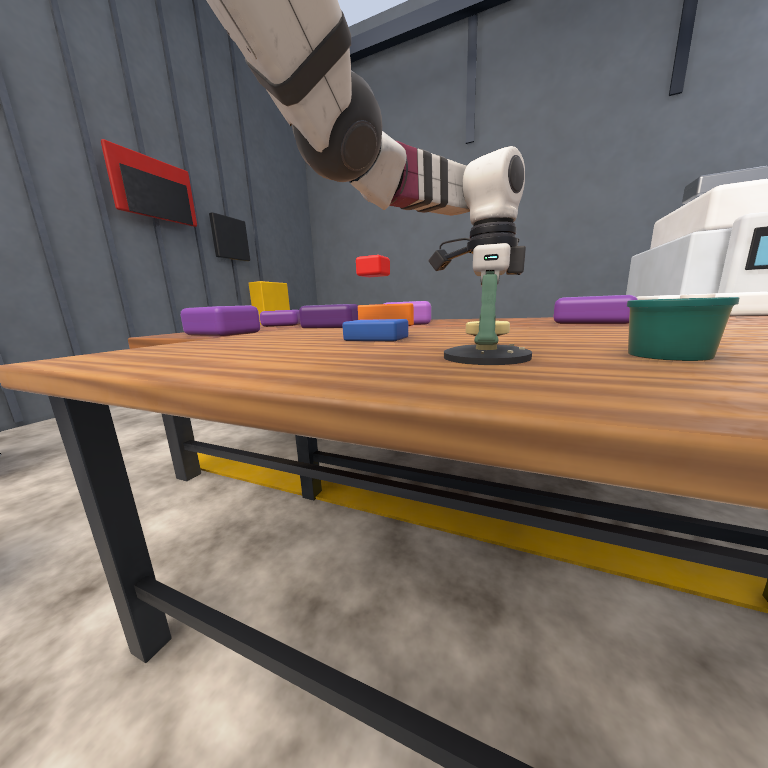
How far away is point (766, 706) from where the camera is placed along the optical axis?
0.681 metres

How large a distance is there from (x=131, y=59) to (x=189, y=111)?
0.621 metres

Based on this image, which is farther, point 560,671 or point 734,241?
point 734,241

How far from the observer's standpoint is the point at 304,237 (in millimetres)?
5877

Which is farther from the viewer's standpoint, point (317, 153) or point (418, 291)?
point (418, 291)

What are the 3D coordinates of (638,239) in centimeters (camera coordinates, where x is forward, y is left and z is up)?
(416.6, -343.0, 194.7)

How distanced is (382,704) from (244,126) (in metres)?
6.194

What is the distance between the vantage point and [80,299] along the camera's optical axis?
2952mm

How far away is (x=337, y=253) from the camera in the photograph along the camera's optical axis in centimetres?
594.0

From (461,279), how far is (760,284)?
3.727 m

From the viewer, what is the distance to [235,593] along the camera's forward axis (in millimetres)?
1003

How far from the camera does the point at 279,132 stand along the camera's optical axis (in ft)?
16.829

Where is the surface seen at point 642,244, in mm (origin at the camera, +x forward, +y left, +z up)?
(4162, -3480, 1878)

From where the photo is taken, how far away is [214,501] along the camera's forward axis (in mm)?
1494

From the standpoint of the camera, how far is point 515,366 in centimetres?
42.2

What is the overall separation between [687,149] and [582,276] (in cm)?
170.2

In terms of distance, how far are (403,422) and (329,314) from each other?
1.329 m

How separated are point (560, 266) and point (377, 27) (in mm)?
4475

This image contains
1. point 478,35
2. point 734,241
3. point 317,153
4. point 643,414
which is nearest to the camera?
point 643,414

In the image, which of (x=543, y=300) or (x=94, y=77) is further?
(x=543, y=300)

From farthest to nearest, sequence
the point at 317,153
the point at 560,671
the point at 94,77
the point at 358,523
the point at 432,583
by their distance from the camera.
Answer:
the point at 94,77, the point at 358,523, the point at 432,583, the point at 560,671, the point at 317,153

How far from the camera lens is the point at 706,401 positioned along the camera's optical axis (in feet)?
0.845

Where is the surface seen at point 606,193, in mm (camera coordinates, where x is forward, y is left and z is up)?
(4182, -3010, 2577)
